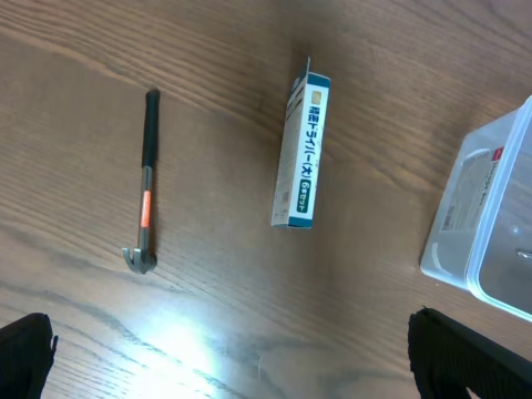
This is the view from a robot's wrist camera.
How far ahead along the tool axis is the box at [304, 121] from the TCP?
Around 23.5 cm to go.

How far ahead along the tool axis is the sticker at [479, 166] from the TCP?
Around 24.6 cm to go.

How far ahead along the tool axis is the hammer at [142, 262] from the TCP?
Around 19.1 cm to go.

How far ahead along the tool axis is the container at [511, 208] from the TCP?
Around 27.2 cm to go.

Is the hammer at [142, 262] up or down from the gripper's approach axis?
Move the gripper down.

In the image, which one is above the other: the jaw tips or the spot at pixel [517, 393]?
The jaw tips appear above the spot at pixel [517, 393] in the image.

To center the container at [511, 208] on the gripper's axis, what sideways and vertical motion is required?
Move 30.2 cm right and 10.6 cm down.

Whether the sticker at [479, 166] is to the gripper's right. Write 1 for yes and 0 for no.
1

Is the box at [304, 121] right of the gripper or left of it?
That's right.

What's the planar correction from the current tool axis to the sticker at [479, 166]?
You'd move 23.3 cm right and 4.8 cm down.

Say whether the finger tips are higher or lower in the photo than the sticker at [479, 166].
In the photo, the finger tips appear lower than the sticker at [479, 166].

